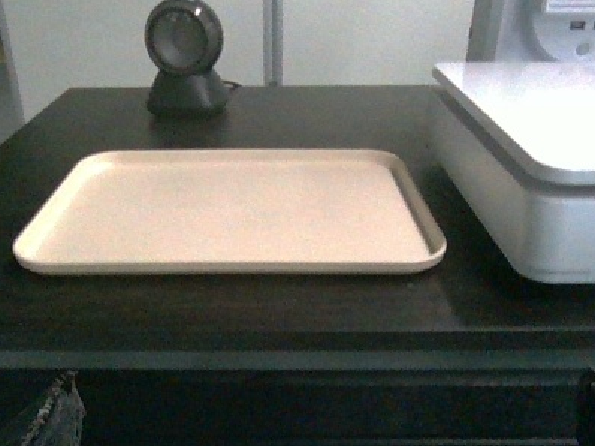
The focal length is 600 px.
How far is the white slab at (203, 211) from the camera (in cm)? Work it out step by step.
Real span: about 30.1 cm
Opposite edges: (39, 211), (428, 211)
Span in the image = 428 - 39 = 389 px
Distance from the camera = focal length * real span / span in the image = 600 * 30.1 / 389 = 46.4 cm
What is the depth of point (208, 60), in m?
0.708
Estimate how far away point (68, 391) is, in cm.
9.8
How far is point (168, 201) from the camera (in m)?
0.514
